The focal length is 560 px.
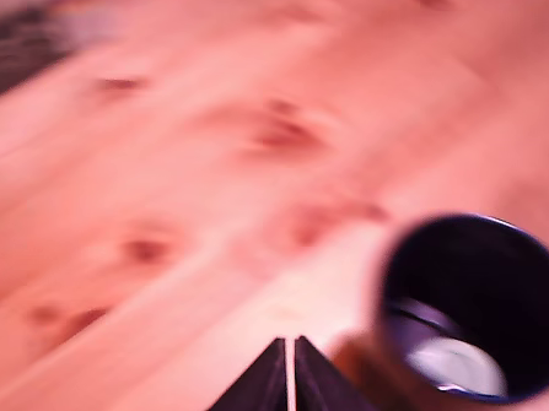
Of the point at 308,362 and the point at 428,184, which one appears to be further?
the point at 428,184

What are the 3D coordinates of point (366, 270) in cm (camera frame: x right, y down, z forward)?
(5.5, 3.9, 33.3)

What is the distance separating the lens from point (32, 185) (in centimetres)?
36.8

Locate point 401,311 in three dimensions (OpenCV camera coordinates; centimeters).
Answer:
(6.4, 5.4, 28.2)

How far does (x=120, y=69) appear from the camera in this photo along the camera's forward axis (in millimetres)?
432

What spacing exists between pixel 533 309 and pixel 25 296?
268mm

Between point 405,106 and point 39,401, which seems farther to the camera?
point 405,106

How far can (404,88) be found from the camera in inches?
16.56

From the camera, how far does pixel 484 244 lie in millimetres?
250

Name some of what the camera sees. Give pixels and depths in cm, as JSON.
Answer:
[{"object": "coffee capsule", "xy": [458, 364], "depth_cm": 24.8}, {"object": "bench", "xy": [117, 153], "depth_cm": 38.4}, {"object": "coffee cup", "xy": [484, 302], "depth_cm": 27.4}]

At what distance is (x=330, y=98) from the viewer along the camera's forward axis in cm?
41.5

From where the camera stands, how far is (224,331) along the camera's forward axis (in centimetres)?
30.9

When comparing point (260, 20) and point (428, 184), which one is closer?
point (428, 184)

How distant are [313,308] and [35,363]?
15.6 centimetres

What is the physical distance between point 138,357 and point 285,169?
6.10 inches

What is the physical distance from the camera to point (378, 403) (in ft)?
0.844

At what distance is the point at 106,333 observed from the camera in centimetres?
30.8

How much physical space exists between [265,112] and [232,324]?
0.166m
